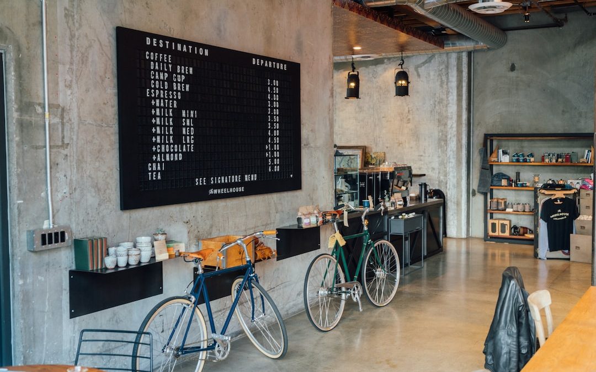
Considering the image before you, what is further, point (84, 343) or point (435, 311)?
point (435, 311)

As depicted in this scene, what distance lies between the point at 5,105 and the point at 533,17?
9855 mm

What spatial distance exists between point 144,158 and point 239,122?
117cm

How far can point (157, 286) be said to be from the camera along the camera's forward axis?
14.1ft

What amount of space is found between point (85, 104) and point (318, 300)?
3428 mm

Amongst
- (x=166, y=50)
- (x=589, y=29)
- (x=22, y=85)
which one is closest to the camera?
(x=22, y=85)

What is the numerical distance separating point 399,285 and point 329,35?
326cm

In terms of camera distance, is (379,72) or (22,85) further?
(379,72)

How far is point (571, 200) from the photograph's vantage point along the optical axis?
9344mm

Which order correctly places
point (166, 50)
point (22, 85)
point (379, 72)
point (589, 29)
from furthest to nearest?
point (379, 72)
point (589, 29)
point (166, 50)
point (22, 85)

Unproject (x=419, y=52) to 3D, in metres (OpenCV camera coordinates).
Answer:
(2.24, -2.46, 10.71)

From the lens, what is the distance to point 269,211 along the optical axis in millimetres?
5664

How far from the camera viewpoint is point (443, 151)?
11.5m

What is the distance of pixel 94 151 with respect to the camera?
13.0 feet

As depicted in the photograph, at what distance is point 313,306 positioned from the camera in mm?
6109

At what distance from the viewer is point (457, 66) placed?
11211mm

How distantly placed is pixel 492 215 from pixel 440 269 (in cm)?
330

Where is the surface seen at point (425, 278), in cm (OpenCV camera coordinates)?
(173, 125, 787)

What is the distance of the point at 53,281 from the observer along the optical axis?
3688mm

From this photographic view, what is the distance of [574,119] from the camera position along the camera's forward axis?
411 inches

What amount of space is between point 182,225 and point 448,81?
8.08 metres

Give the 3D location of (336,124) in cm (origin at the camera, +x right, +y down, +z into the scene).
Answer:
(86, -135, 1282)

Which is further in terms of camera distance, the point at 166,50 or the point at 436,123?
the point at 436,123
